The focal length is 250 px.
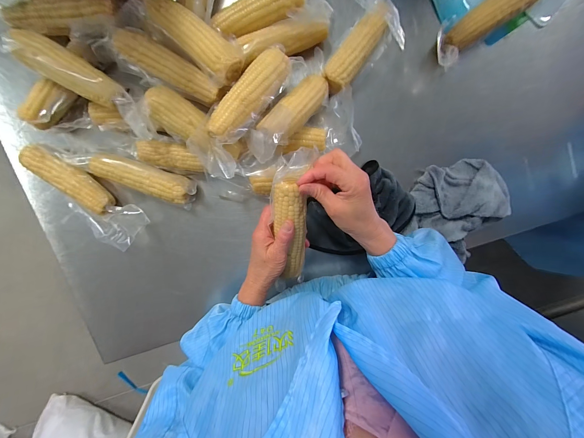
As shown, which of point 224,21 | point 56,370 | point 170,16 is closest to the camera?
point 170,16

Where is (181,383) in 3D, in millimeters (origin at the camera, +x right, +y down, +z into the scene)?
(-142, 211, 318)

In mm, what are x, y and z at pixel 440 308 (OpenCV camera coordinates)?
(155, 94, 259)

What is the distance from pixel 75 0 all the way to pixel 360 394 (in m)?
0.615

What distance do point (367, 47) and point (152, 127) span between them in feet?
1.194

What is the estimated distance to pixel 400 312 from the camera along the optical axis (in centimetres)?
26.6

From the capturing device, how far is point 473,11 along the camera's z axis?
1.332 ft

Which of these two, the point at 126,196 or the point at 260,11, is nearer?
the point at 260,11

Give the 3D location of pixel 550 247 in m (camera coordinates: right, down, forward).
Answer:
(0.855, 0.095, 0.822)

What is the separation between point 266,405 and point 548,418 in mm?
206

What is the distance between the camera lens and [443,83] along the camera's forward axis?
45.8cm

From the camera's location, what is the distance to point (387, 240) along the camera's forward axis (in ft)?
1.084

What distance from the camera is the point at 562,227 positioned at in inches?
27.51

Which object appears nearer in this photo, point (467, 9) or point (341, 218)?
point (341, 218)

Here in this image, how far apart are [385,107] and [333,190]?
24.7cm

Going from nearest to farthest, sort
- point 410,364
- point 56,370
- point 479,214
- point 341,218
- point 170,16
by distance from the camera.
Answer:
1. point 410,364
2. point 341,218
3. point 170,16
4. point 479,214
5. point 56,370

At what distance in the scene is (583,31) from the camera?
471mm

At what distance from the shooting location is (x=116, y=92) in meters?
0.356

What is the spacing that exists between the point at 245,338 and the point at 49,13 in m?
0.557

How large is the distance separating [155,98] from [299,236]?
280 mm

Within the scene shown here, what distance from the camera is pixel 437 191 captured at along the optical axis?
1.454 feet

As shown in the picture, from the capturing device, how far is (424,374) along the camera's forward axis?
0.677 ft

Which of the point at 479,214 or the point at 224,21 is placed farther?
the point at 479,214
